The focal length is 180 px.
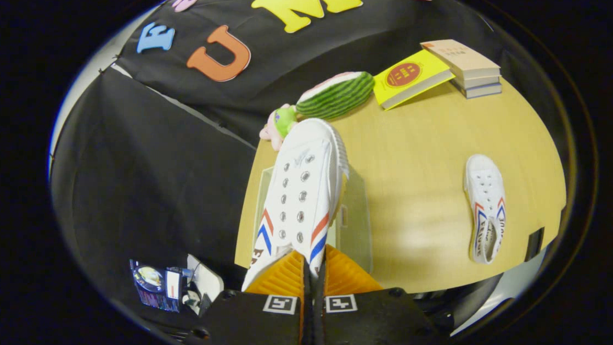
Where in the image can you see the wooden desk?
(423, 156)

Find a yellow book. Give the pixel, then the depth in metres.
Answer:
[408,77], 0.409 metres

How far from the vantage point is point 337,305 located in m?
0.058

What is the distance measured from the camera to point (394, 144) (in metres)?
0.440

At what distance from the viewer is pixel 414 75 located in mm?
392

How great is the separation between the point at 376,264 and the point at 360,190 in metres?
0.200

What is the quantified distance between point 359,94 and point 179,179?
104.1 cm

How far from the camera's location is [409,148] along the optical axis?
1.337 feet

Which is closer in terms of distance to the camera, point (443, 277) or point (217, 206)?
point (443, 277)

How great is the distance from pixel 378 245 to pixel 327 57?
810mm

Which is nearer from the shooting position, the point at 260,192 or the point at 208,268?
the point at 260,192

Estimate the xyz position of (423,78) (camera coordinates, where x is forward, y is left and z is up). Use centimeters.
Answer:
(35.9, -32.4, 31.0)

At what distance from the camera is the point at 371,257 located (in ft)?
1.126

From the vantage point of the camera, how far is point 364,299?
2.39 inches

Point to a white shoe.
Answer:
(303, 195)

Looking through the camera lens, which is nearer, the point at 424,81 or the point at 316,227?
the point at 316,227

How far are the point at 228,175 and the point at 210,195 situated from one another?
7.41 inches

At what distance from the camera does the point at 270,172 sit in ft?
1.397

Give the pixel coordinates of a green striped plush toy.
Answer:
(336, 95)

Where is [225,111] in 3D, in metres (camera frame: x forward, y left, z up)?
(0.968, 0.499, 0.433)

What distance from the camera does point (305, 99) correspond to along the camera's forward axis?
572mm

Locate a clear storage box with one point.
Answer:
(355, 222)
